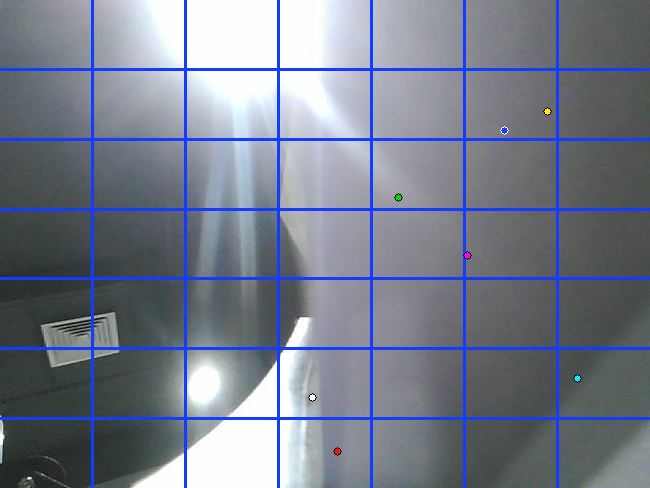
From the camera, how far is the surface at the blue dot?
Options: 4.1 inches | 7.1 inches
7.1 inches
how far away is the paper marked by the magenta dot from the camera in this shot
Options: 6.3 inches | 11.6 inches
6.3 inches
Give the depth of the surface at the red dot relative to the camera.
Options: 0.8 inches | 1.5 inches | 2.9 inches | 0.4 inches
2.9 inches
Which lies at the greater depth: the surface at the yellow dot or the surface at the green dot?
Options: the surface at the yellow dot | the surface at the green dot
the surface at the yellow dot
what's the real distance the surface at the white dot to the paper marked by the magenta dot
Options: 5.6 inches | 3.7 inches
3.7 inches
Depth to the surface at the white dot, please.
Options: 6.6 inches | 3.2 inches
3.2 inches
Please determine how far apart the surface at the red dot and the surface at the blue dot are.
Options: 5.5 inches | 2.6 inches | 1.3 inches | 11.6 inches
5.5 inches
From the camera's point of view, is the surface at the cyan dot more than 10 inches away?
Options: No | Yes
No
